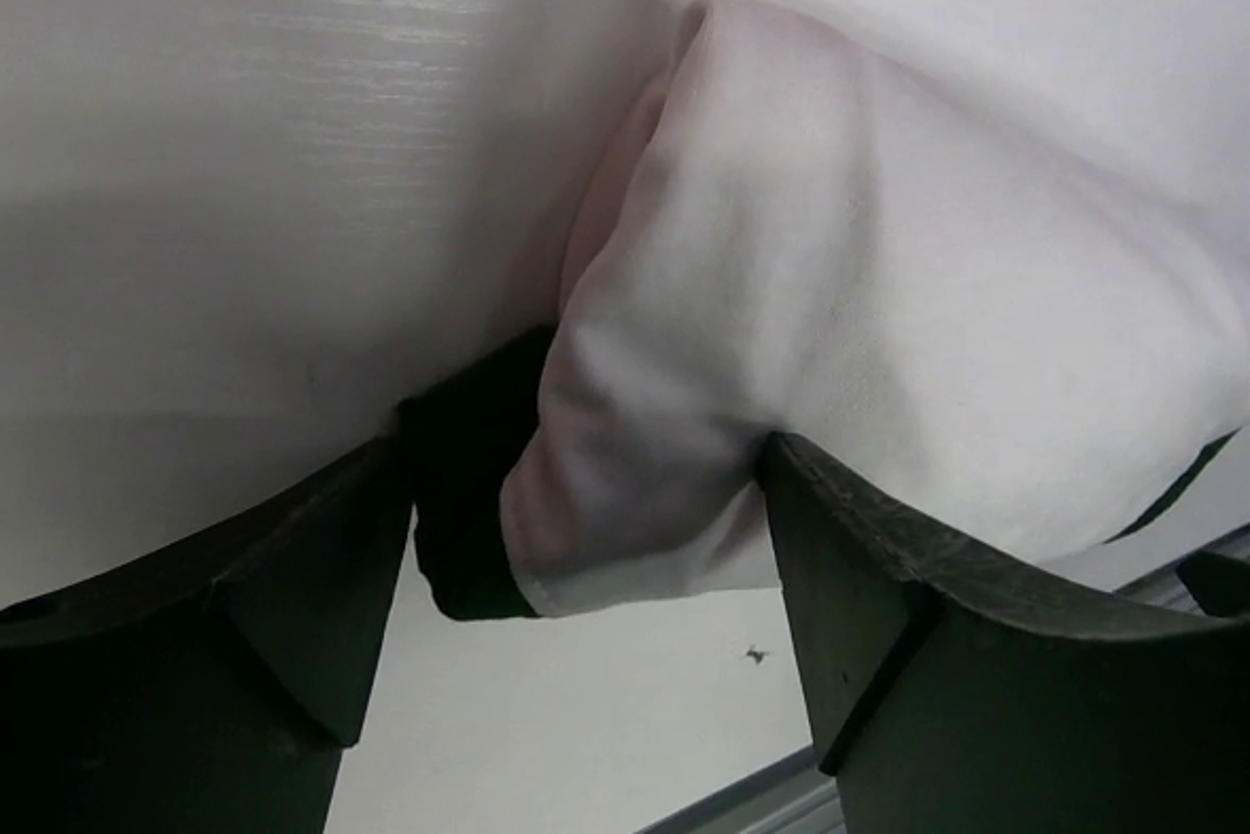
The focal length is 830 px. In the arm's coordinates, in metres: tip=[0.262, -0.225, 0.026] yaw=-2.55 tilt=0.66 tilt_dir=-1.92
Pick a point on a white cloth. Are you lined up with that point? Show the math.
White cloth: at (839, 259)
Where the gripper would land if it went straight down: (584, 448)
Error right in the picture: about 0.034 m
Error up in the picture: about 0.038 m
Picture right, in the arm's axes = (cos(yaw), sin(yaw)) = (cos(-2.55), sin(-2.55)) = (-0.830, -0.558)
Picture up, in the arm's axes = (-sin(yaw), cos(yaw)) = (0.558, -0.830)
Move = error right * picture right + error up * picture up = 0.034 * (-0.830, -0.558) + 0.038 * (0.558, -0.830) = (-0.007, -0.051) m
Goal = tip + move = (0.262, -0.225) + (-0.007, -0.051) = (0.255, -0.276) m
Distance to move = sqrt((-0.007)^2 + (-0.051)^2) = 0.051 m
Lined up (within 0.02 m)? 0.051 >= 0.02, so no
